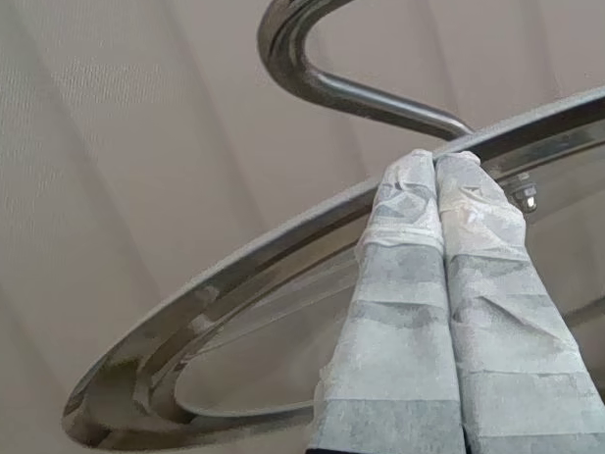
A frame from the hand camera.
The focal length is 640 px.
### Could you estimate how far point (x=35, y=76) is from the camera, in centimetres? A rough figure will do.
Depth: 32 cm.

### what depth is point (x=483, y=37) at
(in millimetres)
Point (x=483, y=37) sits about 377 mm away.

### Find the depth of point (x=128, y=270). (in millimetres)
That's 369 mm.

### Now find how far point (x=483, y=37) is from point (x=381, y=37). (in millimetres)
It's about 68 mm.

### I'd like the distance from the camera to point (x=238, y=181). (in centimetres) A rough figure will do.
Close to 37 cm.

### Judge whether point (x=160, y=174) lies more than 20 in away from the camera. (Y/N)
N.

